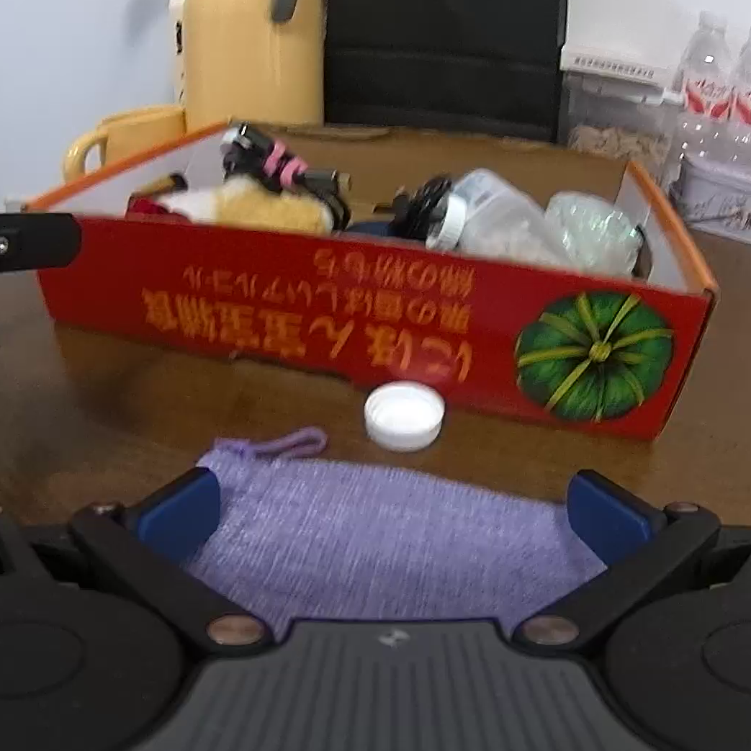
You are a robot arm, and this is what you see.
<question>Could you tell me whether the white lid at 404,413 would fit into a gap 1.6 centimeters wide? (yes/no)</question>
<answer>no</answer>
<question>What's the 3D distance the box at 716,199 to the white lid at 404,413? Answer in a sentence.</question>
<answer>Between the box at 716,199 and the white lid at 404,413, the distance is 16.4 inches.</answer>
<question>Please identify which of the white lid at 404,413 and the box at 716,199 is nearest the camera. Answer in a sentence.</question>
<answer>Comparing the white lid at 404,413 and the box at 716,199, the smaller distance from the camera belongs to the white lid.</answer>
